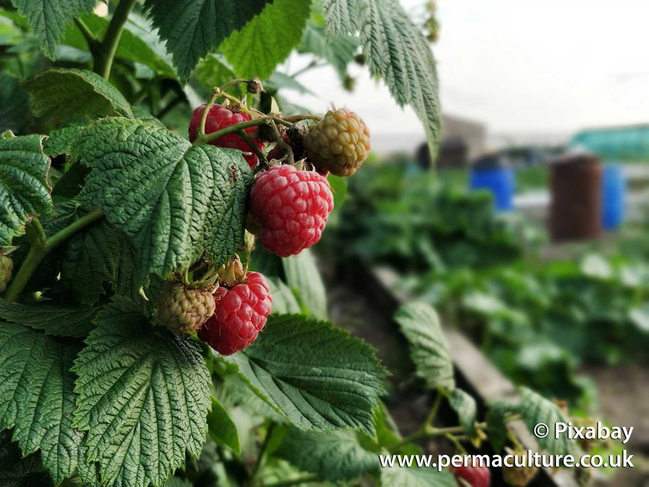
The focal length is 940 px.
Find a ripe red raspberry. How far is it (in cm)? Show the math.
Location: (290, 208)
Edge pixels: (285, 256), (294, 168)
Span in the image = √((294 - 285)² + (256 - 168)²) = 88 px
Physical span ≈ 2.2 cm
Distance = focal length × physical span / span in the image = 940 × 2.2 / 88 = 23.5 cm
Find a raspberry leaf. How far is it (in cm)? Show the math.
Location: (164, 192)
Edge pixels: (77, 136), (242, 241)
Span in the image = √((242 - 77)² + (241 - 136)²) = 196 px
Physical span ≈ 4.7 cm
Distance = focal length × physical span / span in the image = 940 × 4.7 / 196 = 22.5 cm
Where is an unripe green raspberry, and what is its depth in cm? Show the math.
Location: (338, 142)
Edge pixels: (319, 167), (358, 116)
Span in the image = √((358 - 319)² + (167 - 116)²) = 64 px
Physical span ≈ 1.6 cm
Distance = focal length × physical span / span in the image = 940 × 1.6 / 64 = 23.5 cm
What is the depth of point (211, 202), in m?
0.23
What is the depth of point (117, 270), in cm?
26.7
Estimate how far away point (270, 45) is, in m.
0.31
